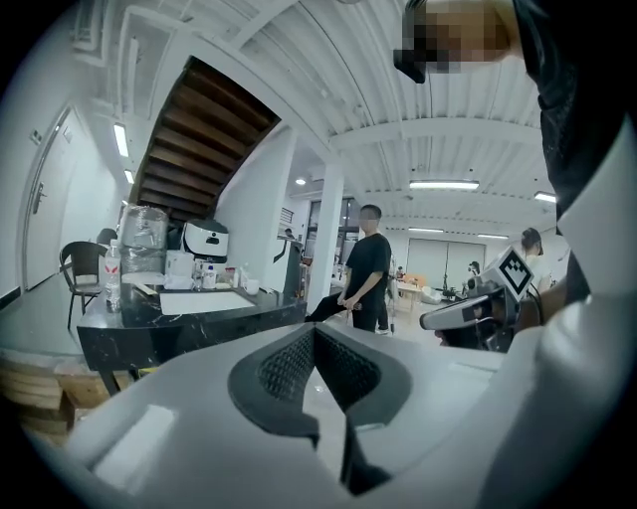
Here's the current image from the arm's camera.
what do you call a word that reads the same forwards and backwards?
it's called a palindrome, like 'level'.
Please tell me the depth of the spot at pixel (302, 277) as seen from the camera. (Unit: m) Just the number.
2.37
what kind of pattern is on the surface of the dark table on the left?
marbled
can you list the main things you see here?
there's a gripper, a dark table with a bottle and other items on it, a chair, a door, a staircase and some people.
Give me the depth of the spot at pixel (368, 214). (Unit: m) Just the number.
1.30
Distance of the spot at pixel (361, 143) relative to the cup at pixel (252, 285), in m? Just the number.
2.16
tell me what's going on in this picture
it's a wide fisheye view of a bright white indoor workspace, with a gripper in the foreground. someone is leaning in close at the right, and another person in dark clothes is standing further back. there's a cluttered table and a staircase over on the left.
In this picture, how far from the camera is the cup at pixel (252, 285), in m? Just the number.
0.86
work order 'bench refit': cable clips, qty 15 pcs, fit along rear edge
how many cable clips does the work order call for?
15 pcs
